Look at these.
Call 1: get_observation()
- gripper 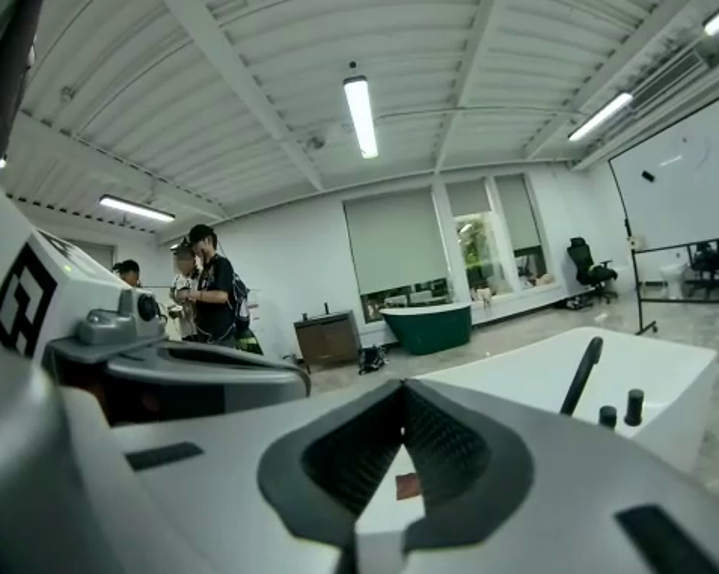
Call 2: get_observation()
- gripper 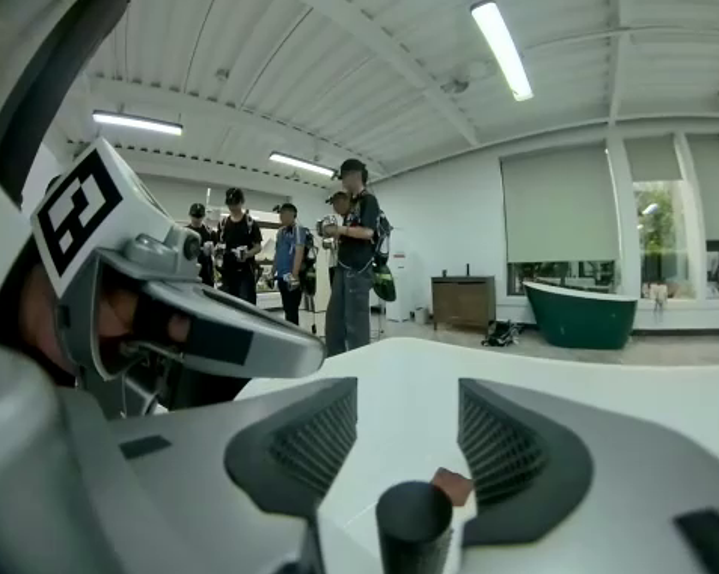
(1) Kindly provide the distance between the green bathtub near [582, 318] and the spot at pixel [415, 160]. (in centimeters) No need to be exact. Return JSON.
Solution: {"value_cm": 335}
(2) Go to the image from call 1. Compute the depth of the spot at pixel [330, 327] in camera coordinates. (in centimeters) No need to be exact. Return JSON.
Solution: {"value_cm": 312}
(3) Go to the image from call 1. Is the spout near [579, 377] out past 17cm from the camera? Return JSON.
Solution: {"value": true}
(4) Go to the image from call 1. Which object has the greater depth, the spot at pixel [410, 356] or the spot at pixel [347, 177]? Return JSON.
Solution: {"value": "spot at pixel [347, 177]"}
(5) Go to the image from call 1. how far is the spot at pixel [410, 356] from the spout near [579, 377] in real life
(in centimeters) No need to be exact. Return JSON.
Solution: {"value_cm": 279}
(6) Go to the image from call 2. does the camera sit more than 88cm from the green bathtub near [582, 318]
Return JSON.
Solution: {"value": true}
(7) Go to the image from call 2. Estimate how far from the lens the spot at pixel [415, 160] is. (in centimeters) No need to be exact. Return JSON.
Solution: {"value_cm": 341}
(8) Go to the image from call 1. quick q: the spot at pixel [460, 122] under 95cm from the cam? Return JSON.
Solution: {"value": false}
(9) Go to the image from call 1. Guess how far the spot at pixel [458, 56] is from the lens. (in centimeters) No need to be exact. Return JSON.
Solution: {"value_cm": 129}
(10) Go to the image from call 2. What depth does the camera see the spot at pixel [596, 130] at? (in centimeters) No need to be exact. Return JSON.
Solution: {"value_cm": 149}
